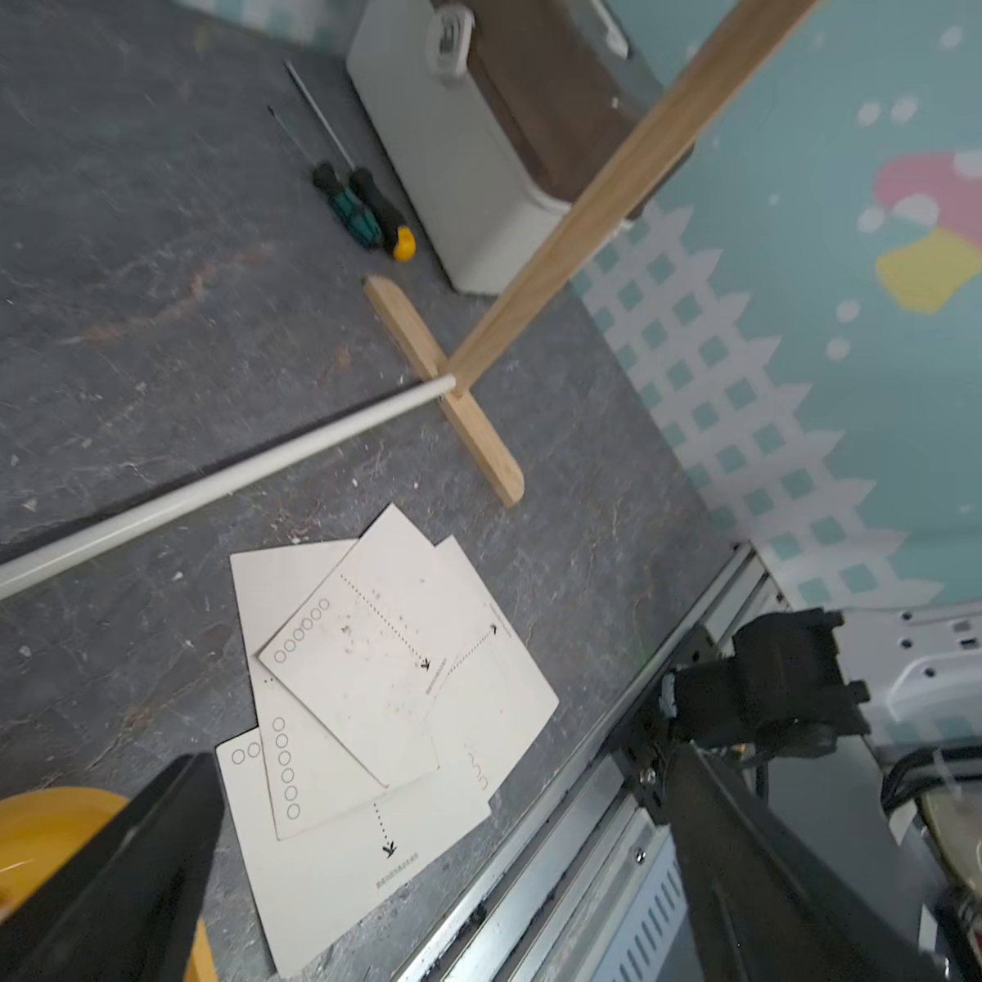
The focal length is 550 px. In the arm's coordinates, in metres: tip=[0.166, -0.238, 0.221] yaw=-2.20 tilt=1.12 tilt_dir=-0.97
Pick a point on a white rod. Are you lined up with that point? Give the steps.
White rod: pixel (25, 567)
Going straight down, the gripper lands at: (172, 816)
Gap right in the image ≈ -0.085 m
Gap up in the image ≈ 0.090 m
Image right, in the arm's axes = (cos(yaw), sin(yaw)) = (cos(-2.20), sin(-2.20)) = (-0.589, -0.808)
Image up, in the arm's axes = (-sin(yaw), cos(yaw)) = (0.808, -0.589)
Move = gap right * image right + gap up * image up = -0.085 * (-0.589, -0.808) + 0.090 * (0.808, -0.589) = (0.123, 0.016) m
Goal = tip + move = (0.166, -0.238) + (0.123, 0.016) = (0.289, -0.222) m
Length of the move = sqrt(0.123^2 + 0.016^2) = 0.124 m
Lined up (within 0.02 m)? 0.124 >= 0.02, so no
